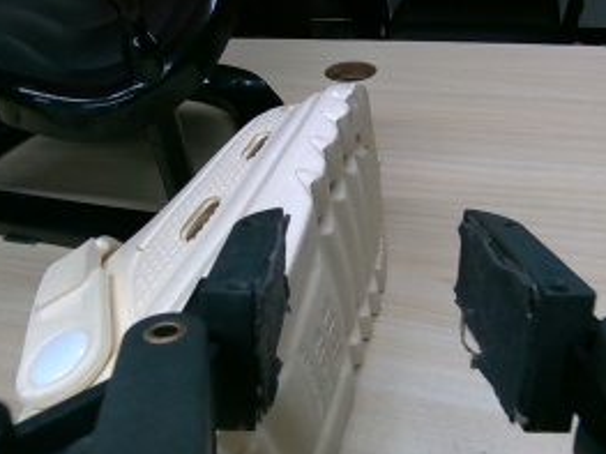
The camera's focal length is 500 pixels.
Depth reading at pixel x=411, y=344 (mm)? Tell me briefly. The depth is 227 mm.
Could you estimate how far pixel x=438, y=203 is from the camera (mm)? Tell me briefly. Close to 302 mm.
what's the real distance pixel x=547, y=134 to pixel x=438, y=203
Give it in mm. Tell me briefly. The distance is about 117 mm.
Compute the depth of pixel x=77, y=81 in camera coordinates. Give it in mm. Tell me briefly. 225 mm or so.
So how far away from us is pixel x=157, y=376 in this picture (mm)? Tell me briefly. The camera is 62 mm from pixel x=157, y=376.
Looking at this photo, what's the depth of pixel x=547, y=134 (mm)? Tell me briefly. 351 mm, roughly.
